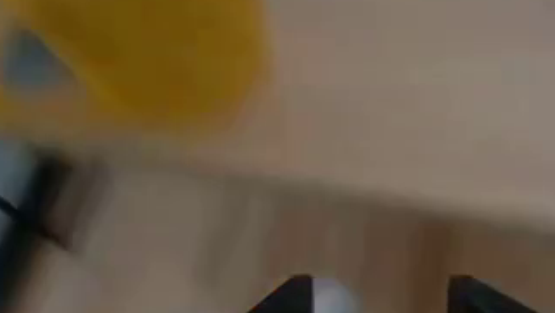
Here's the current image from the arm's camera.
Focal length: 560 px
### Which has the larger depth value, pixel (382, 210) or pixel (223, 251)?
pixel (223, 251)

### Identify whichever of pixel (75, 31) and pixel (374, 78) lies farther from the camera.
pixel (374, 78)

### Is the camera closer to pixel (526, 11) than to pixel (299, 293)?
no

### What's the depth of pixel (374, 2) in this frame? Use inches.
8.7 inches

